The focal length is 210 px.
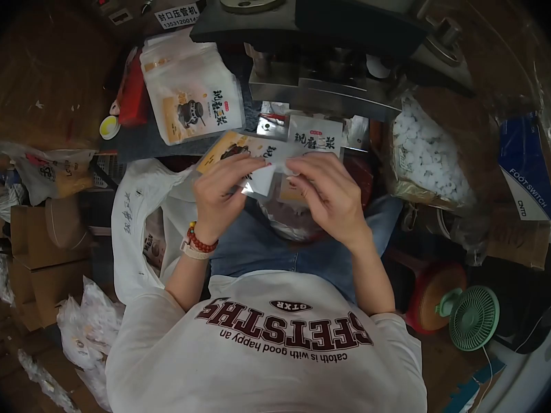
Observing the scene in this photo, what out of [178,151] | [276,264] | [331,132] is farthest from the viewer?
[276,264]

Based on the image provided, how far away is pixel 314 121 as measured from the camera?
33.3 centimetres

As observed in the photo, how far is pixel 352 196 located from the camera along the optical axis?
214 mm

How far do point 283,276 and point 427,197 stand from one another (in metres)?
0.308

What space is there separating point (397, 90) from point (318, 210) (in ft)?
0.660

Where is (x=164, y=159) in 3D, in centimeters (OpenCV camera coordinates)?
(-66.6, -29.1, 113.8)

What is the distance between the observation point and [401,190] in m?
0.319

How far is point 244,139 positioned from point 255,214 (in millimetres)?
248

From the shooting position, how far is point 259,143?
1.032ft

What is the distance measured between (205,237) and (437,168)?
1.408 feet

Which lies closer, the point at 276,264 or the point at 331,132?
the point at 331,132

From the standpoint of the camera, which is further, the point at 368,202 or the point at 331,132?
the point at 368,202

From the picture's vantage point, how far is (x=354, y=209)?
22.0cm

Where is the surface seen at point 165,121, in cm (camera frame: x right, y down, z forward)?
(-21.8, -17.1, 35.9)

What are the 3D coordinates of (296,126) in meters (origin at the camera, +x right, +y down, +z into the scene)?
(0.036, -0.137, 0.341)

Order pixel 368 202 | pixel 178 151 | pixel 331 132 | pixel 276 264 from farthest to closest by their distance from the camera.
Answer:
pixel 368 202, pixel 276 264, pixel 178 151, pixel 331 132

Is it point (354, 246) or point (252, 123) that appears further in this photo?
point (252, 123)

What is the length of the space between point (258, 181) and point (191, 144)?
8.06 inches

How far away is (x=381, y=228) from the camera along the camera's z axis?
1.695ft

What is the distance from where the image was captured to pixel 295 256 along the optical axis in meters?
0.512

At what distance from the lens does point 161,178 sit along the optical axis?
0.443m

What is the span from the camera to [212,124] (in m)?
0.376

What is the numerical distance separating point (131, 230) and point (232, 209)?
36.5 cm
